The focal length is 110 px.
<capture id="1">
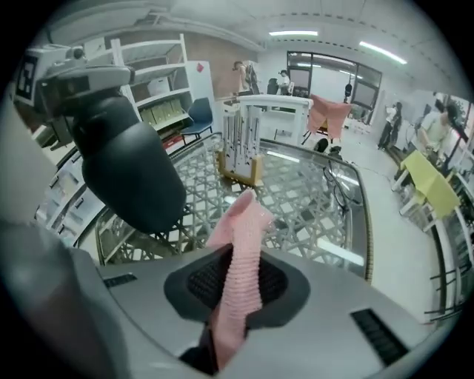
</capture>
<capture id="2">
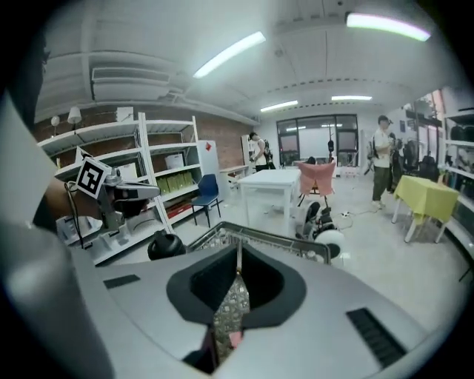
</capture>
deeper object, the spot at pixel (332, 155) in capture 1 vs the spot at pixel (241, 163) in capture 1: The spot at pixel (332, 155) in capture 1
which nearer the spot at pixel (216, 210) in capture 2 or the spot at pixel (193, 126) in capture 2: The spot at pixel (193, 126) in capture 2
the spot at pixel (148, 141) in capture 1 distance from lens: 12.8 cm
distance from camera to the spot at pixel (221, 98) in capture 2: 276.0 cm
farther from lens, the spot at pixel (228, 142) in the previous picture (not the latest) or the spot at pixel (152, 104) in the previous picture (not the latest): The spot at pixel (152, 104) in the previous picture (not the latest)
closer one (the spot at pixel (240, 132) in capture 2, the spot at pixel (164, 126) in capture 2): The spot at pixel (164, 126) in capture 2
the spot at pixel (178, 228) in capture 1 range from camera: 19.8 cm
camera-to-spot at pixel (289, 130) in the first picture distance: 82.5 cm
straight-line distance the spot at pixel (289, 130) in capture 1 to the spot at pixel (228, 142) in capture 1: 84.2 cm
